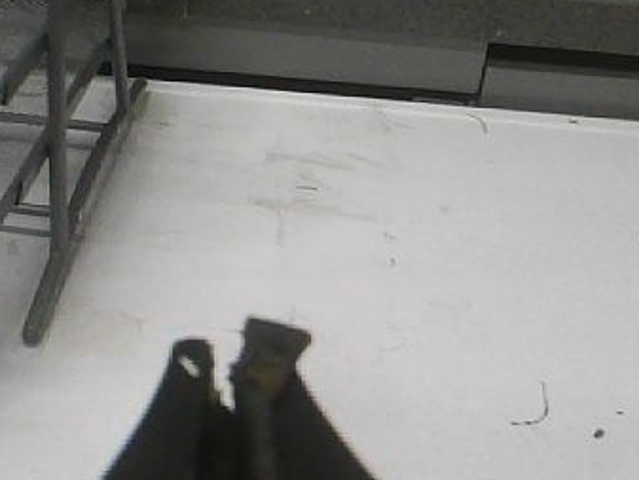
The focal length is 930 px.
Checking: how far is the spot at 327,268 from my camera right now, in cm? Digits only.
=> 54.2
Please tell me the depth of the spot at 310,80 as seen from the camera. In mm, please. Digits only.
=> 709
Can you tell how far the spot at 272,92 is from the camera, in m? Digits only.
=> 0.706
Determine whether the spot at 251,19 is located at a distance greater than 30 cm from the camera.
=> Yes.
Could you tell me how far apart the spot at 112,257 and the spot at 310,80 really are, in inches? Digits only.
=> 9.9
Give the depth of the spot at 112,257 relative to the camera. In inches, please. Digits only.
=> 20.8
